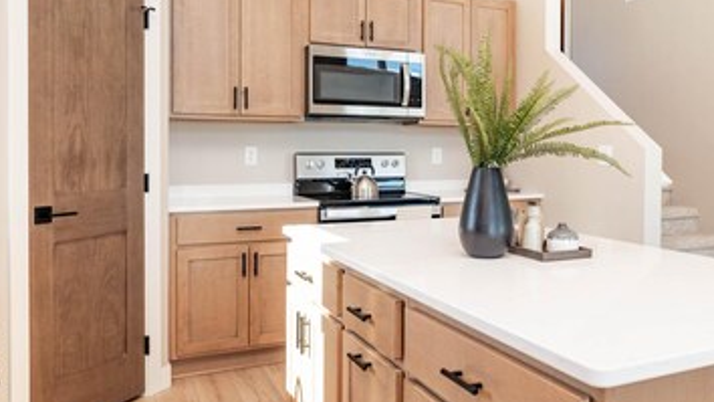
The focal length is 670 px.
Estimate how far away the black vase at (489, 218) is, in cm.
184.2
